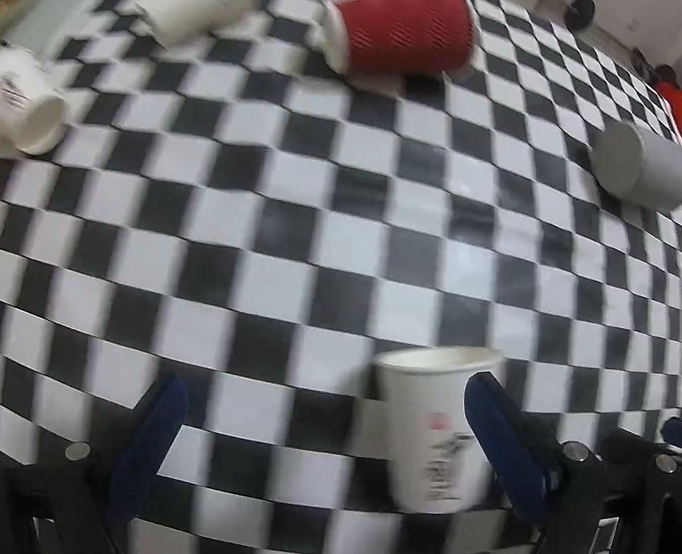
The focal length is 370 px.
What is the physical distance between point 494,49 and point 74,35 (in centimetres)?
49.9

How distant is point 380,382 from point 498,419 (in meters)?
0.154

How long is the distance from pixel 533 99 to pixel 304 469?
426mm

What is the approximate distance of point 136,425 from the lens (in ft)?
0.273

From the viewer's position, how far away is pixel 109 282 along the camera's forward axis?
9.02 inches

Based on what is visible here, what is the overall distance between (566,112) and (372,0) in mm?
266

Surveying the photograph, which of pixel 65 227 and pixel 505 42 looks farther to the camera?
pixel 505 42

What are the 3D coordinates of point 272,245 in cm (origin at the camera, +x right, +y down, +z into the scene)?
(-4.8, -2.2, 25.5)

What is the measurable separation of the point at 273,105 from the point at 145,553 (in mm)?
378

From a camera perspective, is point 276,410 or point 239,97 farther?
point 239,97

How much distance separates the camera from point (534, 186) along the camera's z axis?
307 mm

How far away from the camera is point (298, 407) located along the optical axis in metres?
0.234

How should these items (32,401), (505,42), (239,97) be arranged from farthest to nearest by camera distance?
(505,42), (239,97), (32,401)

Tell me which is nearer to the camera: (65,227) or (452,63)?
(65,227)

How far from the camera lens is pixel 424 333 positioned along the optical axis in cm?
25.9

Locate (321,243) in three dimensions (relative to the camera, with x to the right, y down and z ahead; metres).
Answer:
(-0.014, -0.024, 0.261)

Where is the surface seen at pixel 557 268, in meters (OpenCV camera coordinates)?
(0.197, -0.007, 0.292)

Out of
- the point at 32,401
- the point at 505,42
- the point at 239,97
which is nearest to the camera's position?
the point at 32,401

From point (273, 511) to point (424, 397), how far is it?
13.5cm

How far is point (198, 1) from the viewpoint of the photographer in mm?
245

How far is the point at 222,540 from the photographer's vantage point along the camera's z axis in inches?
7.96

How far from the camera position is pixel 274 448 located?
225 mm

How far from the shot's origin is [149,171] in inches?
9.90
